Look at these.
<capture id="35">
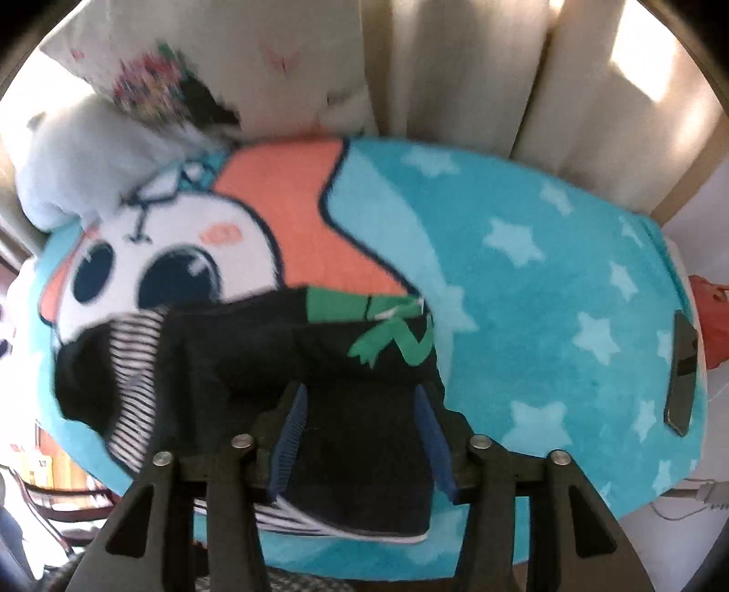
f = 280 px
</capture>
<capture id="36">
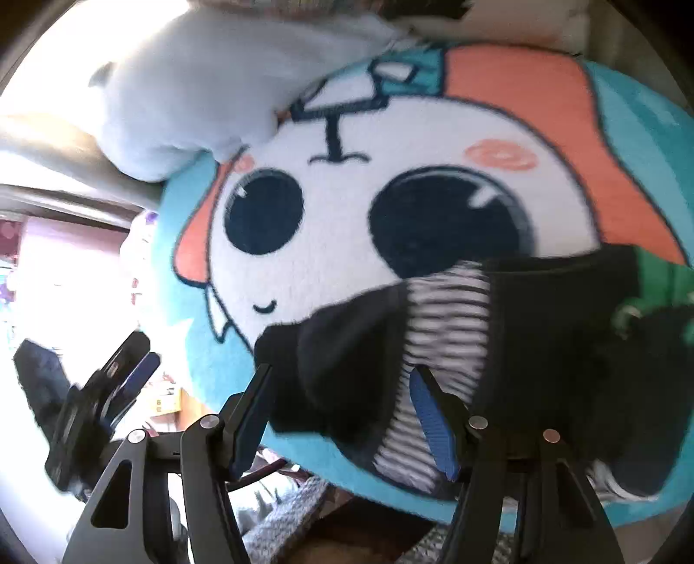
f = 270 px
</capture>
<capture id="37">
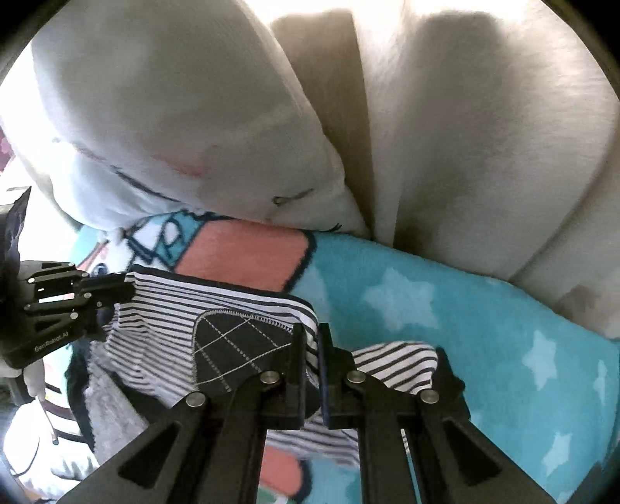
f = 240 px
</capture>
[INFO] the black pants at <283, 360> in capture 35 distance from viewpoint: 15 centimetres
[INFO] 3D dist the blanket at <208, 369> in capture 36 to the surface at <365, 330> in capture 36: 21 centimetres
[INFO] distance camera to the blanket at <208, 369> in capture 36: 25 centimetres
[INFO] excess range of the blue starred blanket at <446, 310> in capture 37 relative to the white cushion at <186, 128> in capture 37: 7 centimetres
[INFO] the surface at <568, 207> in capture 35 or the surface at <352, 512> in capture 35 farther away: the surface at <568, 207> in capture 35
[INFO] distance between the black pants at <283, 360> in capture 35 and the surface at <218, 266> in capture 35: 12 centimetres
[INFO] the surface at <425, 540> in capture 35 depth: 14 centimetres
